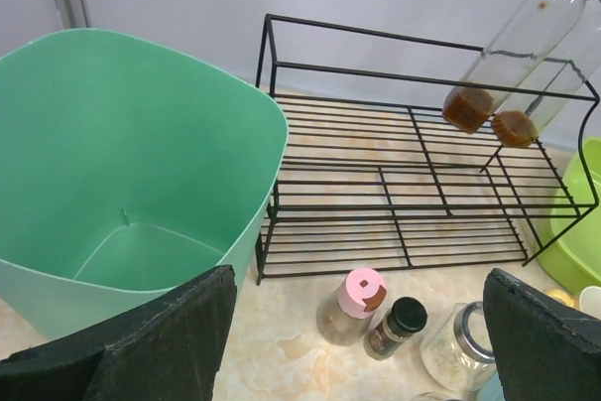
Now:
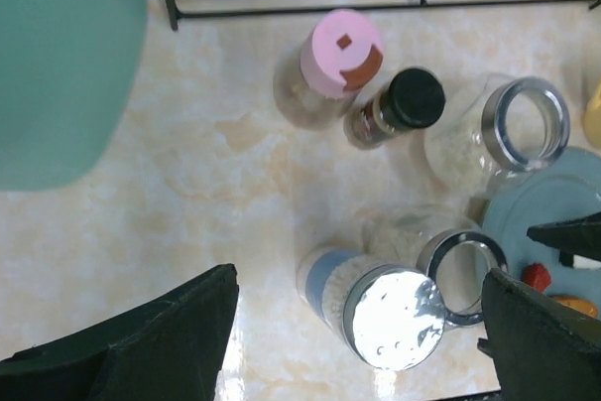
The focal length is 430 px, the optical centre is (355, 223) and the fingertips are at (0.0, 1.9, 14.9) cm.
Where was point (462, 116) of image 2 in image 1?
[443, 331]
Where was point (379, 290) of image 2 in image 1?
out of view
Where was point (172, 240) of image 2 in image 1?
out of view
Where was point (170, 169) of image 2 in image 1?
[245, 371]
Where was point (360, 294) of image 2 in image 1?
out of view
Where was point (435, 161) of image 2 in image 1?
[431, 366]
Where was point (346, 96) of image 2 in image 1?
[365, 317]
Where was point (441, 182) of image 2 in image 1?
[438, 382]
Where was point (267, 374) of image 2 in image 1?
out of view
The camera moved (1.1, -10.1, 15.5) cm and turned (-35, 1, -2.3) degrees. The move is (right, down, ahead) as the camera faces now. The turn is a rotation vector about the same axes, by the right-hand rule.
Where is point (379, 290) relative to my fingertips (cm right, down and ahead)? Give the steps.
In image 1: out of view, so can't triangulate
Depth ≈ 22.6 cm
Right of the camera = (x − centre x) × depth / focal length = (379 − 355) × 22.6 / 430 = 1.3 cm
Down from the camera = (y − centre y) × depth / focal length = (290 − 223) × 22.6 / 430 = 3.5 cm
Offset = (right, down, depth) − fingertips = (1.3, 3.5, 22.6) − (0.0, 1.9, 14.9) = (1.3, 1.6, 7.7) cm
If I closed now, would that point be between the fingertips? no
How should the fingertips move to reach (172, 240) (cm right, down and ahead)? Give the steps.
In image 1: out of view, so can't triangulate
Depth ≈ 33.2 cm
Right of the camera = (x − centre x) × depth / focal length = (172 − 355) × 33.2 / 430 = -14.1 cm
Down from the camera = (y − centre y) × depth / focal length = (240 − 223) × 33.2 / 430 = 1.3 cm
Offset = (right, down, depth) − fingertips = (-14.1, 1.3, 33.2) − (0.0, 1.9, 14.9) = (-14.1, -0.6, 18.3) cm
If I closed now, would that point be between the fingertips? no
